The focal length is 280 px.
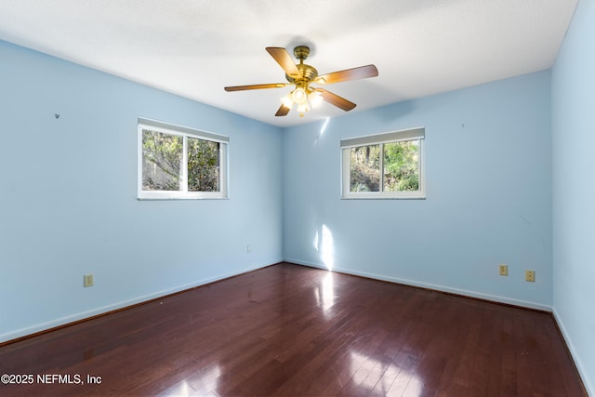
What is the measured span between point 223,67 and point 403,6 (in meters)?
1.53

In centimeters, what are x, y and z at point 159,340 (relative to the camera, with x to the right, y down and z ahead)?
(-105, 108, 214)

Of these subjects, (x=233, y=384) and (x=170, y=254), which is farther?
(x=170, y=254)

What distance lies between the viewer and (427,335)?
221 centimetres

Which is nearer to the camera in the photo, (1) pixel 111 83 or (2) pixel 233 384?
(2) pixel 233 384

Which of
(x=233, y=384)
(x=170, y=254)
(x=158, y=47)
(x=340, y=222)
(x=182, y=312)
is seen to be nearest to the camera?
(x=233, y=384)

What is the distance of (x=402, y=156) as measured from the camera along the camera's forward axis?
3586mm

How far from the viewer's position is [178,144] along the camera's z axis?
11.0 ft

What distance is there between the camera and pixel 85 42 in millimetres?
2148

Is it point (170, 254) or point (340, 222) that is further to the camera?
point (340, 222)

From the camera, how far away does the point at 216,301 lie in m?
2.95

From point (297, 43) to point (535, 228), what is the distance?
2.74 m

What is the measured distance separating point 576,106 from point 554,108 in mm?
860

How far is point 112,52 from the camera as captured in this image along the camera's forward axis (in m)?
2.29

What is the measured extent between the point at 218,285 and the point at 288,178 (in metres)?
2.01

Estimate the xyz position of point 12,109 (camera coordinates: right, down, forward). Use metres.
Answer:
(-2.17, -0.68, 2.16)

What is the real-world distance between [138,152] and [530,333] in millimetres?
3861

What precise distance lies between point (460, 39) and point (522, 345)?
2.29 meters

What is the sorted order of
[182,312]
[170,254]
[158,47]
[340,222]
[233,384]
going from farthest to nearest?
[340,222] → [170,254] → [182,312] → [158,47] → [233,384]

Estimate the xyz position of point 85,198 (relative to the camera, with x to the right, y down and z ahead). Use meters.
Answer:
(-1.89, 0.00, 2.52)

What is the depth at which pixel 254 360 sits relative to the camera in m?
1.88

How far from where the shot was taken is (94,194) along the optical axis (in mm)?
2576

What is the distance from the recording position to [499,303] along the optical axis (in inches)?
112
